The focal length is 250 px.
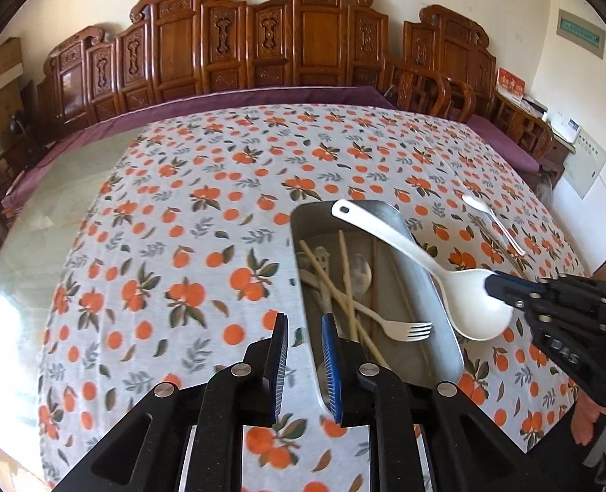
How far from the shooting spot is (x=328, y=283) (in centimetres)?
25.2

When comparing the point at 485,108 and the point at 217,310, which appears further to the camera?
the point at 485,108

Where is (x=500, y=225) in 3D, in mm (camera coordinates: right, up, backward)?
(350, 42, -351)

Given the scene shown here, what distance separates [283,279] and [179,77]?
1.27 meters

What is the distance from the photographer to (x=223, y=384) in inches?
2.64

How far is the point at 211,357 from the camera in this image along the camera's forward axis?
8.29 inches

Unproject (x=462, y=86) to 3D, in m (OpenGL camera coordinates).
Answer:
(0.597, 0.615, -0.675)

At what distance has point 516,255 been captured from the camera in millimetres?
310

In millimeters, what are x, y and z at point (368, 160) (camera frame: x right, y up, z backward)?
(117, 154, -430)

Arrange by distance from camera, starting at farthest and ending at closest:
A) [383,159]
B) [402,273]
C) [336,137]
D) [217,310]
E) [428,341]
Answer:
[336,137] → [383,159] → [402,273] → [217,310] → [428,341]

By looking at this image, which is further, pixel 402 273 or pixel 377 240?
pixel 377 240

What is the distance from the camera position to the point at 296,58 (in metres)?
0.99

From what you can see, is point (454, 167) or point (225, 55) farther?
point (225, 55)

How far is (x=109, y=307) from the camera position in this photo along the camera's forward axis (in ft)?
0.75

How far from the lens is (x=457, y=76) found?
104.5 cm

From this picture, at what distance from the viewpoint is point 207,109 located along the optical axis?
86.8cm

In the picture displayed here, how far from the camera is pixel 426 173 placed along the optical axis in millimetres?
421

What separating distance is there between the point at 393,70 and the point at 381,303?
4.028 feet

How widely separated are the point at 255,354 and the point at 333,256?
20.9 centimetres

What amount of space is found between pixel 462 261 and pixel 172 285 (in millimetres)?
364

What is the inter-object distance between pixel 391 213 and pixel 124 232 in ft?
1.18

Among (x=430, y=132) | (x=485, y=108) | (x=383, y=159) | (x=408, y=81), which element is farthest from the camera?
(x=485, y=108)

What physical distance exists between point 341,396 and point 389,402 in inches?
0.62
